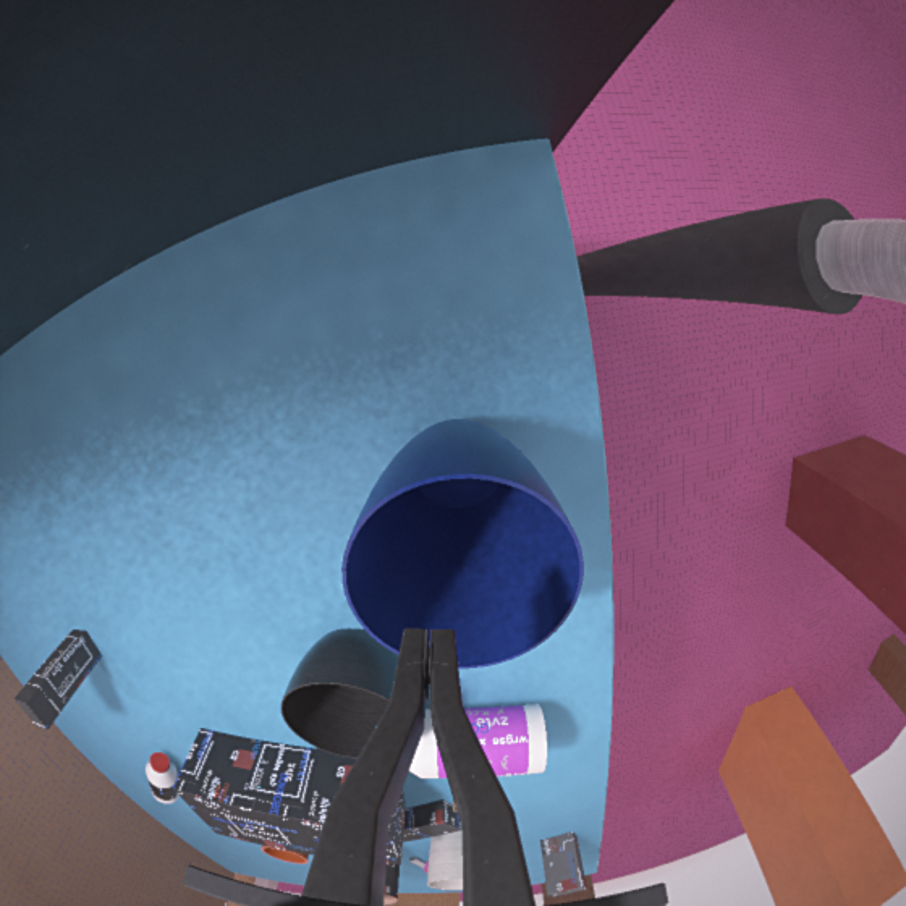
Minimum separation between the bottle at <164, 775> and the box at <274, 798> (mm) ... 89
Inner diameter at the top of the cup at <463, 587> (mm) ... 92
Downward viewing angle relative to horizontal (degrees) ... 70
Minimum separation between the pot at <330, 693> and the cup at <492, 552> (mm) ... 106
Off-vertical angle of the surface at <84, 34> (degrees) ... 0
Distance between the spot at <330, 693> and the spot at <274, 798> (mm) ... 161
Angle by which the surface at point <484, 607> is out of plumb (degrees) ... 4
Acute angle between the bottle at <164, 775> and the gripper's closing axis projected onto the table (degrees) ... 66
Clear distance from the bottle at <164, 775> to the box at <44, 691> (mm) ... 182
